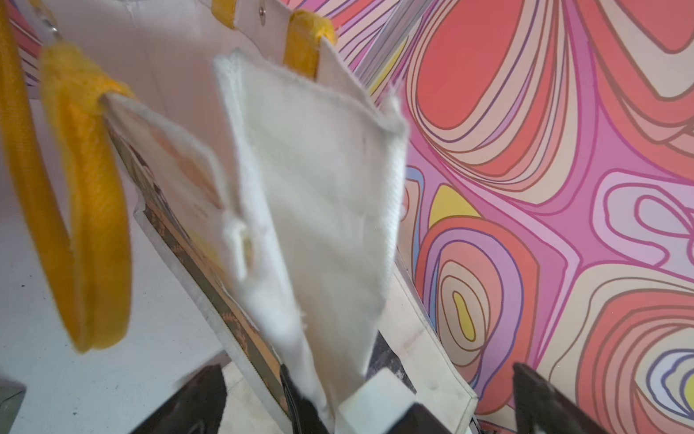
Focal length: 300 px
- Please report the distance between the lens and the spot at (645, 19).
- The camera is 33.5 centimeters from the spot at (645, 19).
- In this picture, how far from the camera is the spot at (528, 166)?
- The depth is 45.5 centimeters.
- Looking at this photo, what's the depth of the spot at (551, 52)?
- About 41.2 centimeters.
